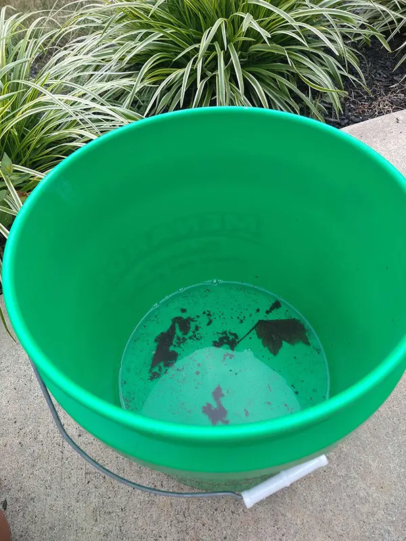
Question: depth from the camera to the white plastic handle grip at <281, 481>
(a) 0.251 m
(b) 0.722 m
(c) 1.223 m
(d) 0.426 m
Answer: d

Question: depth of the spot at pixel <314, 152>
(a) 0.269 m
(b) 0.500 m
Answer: b

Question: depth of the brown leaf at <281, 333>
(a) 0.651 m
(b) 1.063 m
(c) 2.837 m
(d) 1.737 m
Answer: a

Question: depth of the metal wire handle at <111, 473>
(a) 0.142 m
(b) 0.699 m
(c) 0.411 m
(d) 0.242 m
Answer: c

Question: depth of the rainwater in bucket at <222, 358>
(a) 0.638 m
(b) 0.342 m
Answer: a

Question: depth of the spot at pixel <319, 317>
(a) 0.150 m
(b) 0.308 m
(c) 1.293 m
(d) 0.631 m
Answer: d

